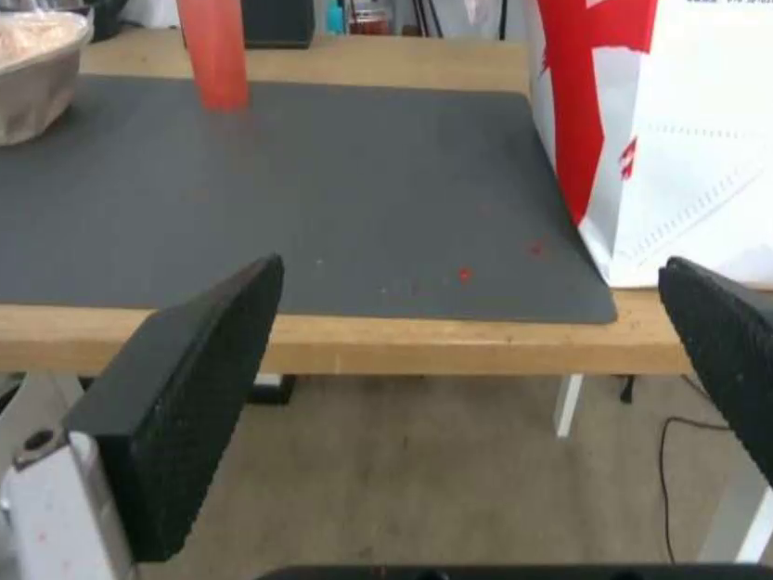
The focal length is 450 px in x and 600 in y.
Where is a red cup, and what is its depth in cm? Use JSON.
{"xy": [219, 45], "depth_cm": 51.6}
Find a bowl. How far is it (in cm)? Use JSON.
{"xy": [24, 71], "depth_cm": 42.8}
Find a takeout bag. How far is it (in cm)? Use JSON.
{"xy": [705, 64], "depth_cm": 27.4}
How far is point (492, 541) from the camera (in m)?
1.080
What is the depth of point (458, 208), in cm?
40.5
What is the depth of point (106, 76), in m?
0.627
